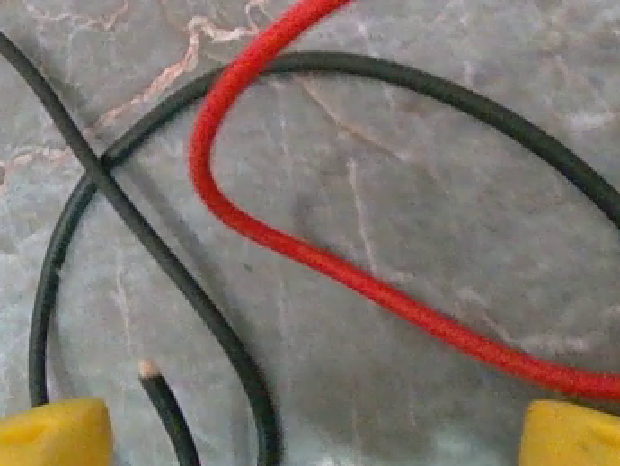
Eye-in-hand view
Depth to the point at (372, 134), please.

~10.8 cm

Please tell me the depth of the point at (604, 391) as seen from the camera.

~9.4 cm

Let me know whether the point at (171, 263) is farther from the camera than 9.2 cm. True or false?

True

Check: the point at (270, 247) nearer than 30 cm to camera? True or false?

True

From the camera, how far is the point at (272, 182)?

~11.7 cm

